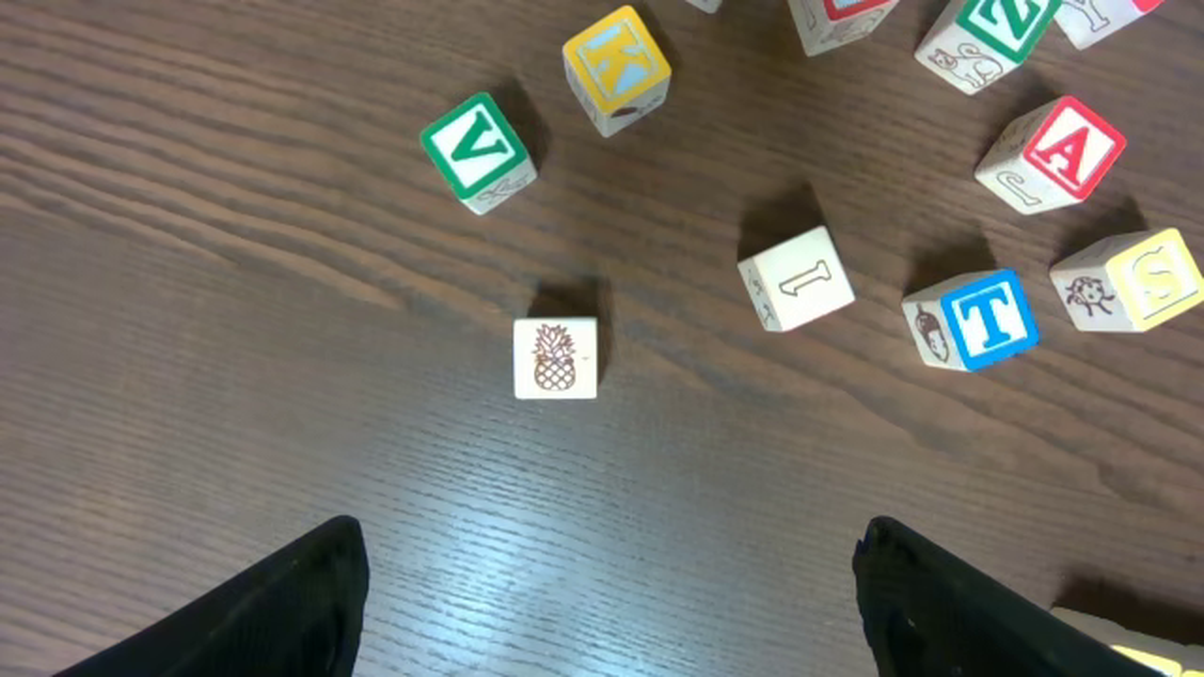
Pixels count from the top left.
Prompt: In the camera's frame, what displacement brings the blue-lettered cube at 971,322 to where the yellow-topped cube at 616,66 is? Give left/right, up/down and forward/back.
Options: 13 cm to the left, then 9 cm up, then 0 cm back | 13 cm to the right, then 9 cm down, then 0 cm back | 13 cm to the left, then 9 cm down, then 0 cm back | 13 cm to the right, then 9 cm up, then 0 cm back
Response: 13 cm to the left, then 9 cm up, then 0 cm back

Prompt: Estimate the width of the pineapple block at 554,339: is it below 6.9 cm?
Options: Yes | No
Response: Yes

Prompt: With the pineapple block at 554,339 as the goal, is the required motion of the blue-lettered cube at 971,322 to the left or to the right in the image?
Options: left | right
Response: left

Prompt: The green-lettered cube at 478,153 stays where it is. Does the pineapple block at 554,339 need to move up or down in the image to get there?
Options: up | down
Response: up

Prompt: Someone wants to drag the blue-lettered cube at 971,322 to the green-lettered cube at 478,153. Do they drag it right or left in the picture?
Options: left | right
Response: left

